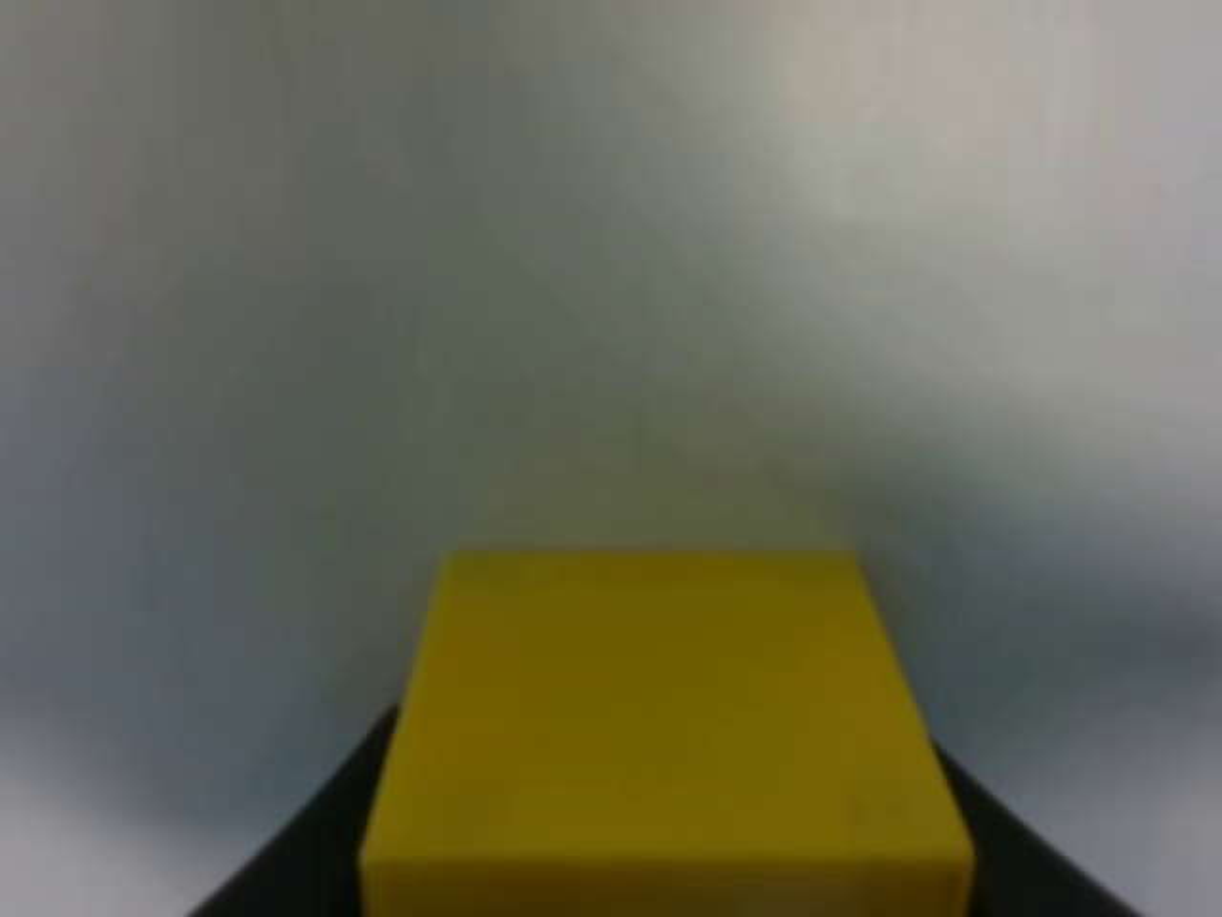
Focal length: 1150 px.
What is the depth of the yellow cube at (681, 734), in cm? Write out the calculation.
Actual size ≈ 4.3 cm
Edges: (398, 734), (925, 734)
Size in the image = 925 − 398 = 527 px
Depth = focal length × actual size ÷ size in the image = 1150 × 4.3 ÷ 527 = 9.4 cm
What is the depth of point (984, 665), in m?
0.123
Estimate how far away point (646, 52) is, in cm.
9.3
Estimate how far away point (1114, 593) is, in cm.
11.8
